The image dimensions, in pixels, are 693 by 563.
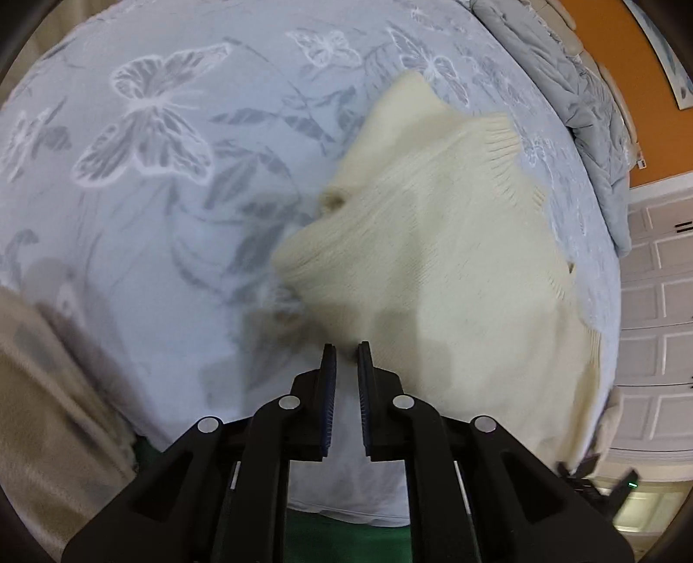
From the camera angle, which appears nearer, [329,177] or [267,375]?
[267,375]

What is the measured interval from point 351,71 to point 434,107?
84 mm

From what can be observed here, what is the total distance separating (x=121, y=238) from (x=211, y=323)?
6.9cm

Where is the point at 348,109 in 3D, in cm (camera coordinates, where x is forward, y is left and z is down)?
(17.1, -0.2, -12.9)

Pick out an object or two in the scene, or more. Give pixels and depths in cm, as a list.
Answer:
- pale butterfly-print bedspread (164, 143): 11.3 cm
- cream knitted sweater (442, 242): 17.5 cm

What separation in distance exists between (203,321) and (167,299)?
2.2 cm

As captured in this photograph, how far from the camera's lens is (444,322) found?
0.575 feet

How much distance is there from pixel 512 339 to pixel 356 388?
15.9 centimetres

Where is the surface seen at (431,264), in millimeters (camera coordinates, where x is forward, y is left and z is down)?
(170, -56, -11)

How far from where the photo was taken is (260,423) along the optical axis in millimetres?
64

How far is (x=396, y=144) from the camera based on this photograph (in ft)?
0.567

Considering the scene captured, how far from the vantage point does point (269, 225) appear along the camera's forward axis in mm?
139

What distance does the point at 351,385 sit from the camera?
0.148 m

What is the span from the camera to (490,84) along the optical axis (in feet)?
1.049

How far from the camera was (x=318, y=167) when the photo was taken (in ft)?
0.509

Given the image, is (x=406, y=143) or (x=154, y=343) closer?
(x=154, y=343)

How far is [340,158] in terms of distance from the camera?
0.163 m

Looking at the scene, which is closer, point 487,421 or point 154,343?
point 487,421
